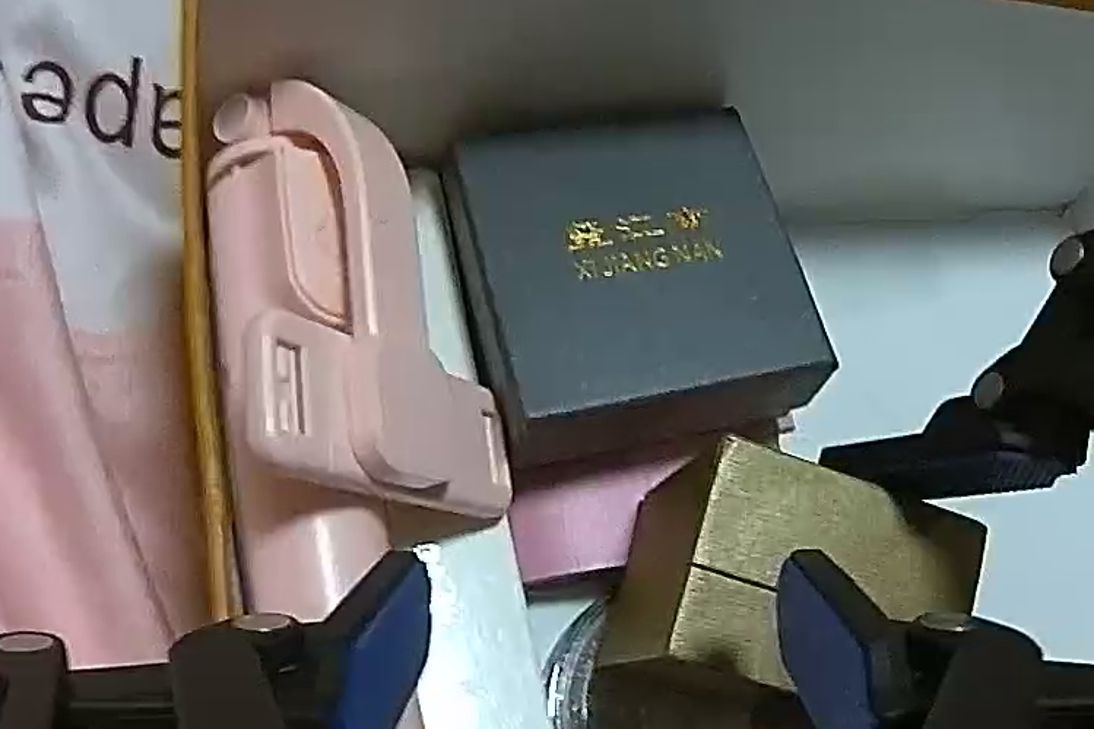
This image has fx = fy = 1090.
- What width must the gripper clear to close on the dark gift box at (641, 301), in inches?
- The physical width of the dark gift box at (641, 301) comes out to 3.0 inches.
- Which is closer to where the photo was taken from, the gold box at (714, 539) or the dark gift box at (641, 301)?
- Between the gold box at (714, 539) and the dark gift box at (641, 301), the lens is nearest to the gold box.
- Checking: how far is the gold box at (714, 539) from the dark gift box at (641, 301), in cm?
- The gold box at (714, 539) and the dark gift box at (641, 301) sit about 6.4 centimetres from each other.
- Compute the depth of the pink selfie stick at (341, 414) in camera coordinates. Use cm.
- Relative to the camera, the pink selfie stick at (341, 414) sits at a depth of 18.4 centimetres.
